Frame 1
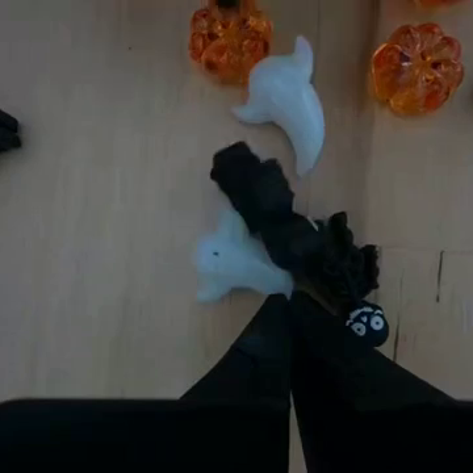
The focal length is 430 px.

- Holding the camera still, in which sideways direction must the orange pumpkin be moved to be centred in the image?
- Left
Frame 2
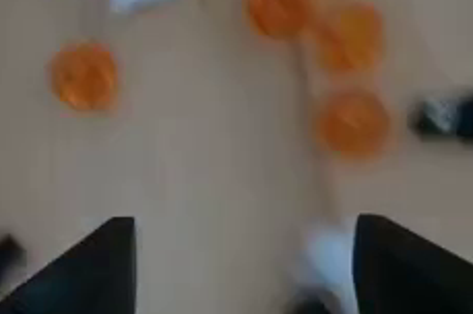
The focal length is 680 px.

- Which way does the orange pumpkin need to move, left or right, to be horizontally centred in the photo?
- Right
